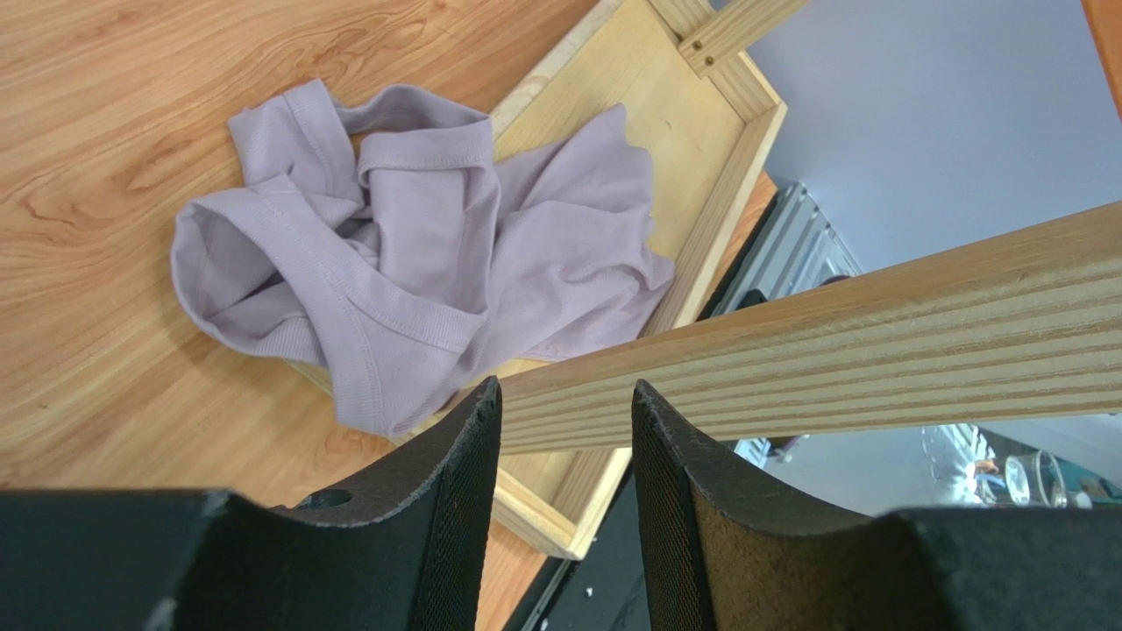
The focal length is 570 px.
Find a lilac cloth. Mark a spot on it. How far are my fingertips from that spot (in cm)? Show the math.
Where the fingertips would meet: at (566, 393), depth ≈ 14.9 cm
Lilac cloth: at (407, 265), depth ≈ 34.6 cm
Ahead = object depth - fingertip depth = 34.6 - 14.9 = 19.7 cm
Right of the fingertips ≈ -9.8 cm
Down from the fingertips ≈ -5.2 cm
Distance = √(ahead² + right² + down²) = √(19.7² + (-9.8)² + (-5.2)²) = 22.6 cm
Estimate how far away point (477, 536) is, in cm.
10.7
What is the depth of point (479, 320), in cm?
33.1
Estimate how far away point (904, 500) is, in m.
0.714
